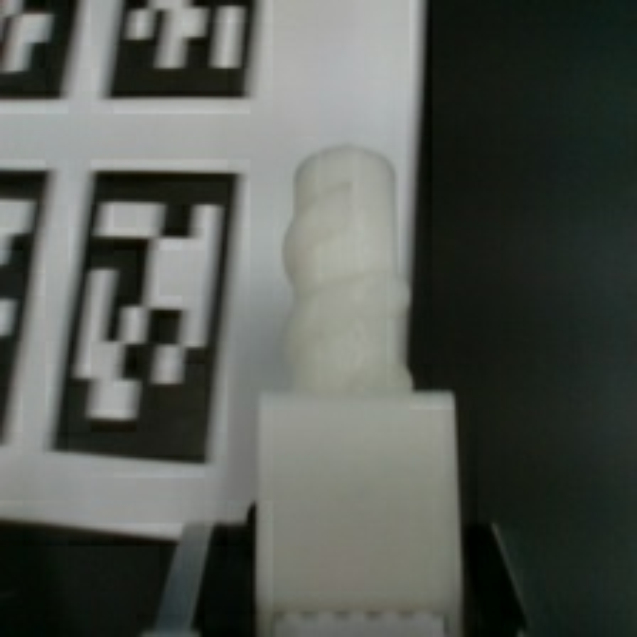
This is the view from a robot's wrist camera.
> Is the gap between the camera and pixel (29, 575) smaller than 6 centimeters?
no
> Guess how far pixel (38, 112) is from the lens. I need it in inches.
6.0 inches
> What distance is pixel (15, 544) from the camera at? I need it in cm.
13.1 centimeters
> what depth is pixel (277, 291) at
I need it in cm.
13.3 centimeters
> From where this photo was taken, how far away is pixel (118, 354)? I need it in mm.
136 millimeters
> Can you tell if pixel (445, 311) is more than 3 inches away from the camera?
yes
